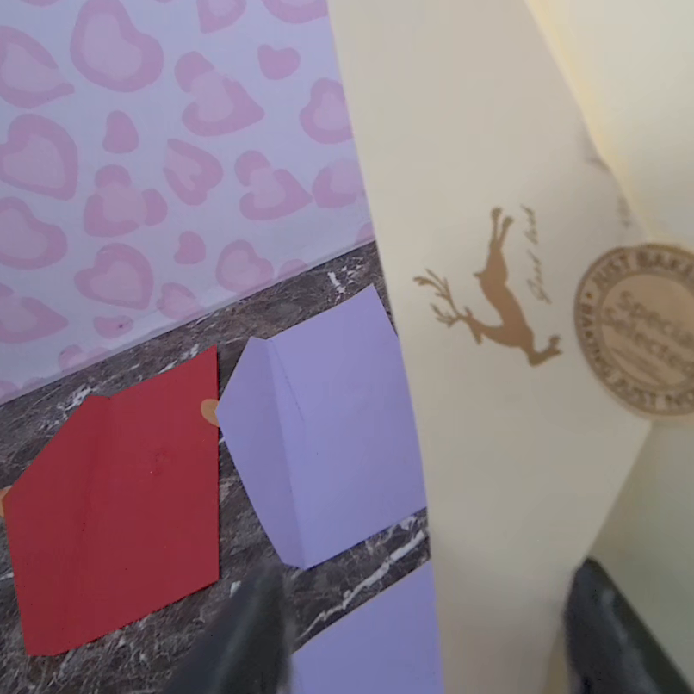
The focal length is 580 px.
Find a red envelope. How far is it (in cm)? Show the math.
Pixel: (114, 499)
Opposite edges: (5, 503), (217, 499)
Span in pixels = sqrt((217 - 5)**2 + (503 - 499)**2) = 212 px
True span ~ 16.3 cm
Distance from the camera = focal length * true span / span in pixels = 580 * 16.3 / 212 = 44.6 cm
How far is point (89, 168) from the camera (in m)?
0.53
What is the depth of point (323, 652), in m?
0.33
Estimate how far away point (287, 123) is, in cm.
55.5
